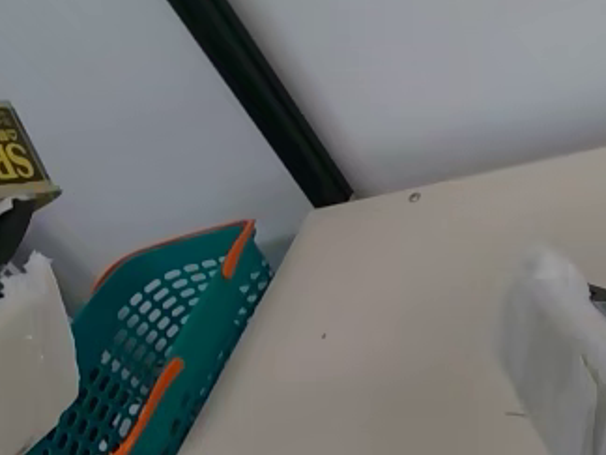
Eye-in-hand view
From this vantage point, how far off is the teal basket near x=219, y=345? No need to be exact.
838 millimetres
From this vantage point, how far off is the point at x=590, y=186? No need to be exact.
704 millimetres
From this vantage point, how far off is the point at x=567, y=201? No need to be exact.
708 millimetres
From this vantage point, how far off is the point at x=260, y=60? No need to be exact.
894 millimetres
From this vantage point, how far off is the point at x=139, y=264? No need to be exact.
1108 millimetres
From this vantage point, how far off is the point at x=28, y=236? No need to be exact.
1473 millimetres
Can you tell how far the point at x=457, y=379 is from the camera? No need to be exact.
619 millimetres
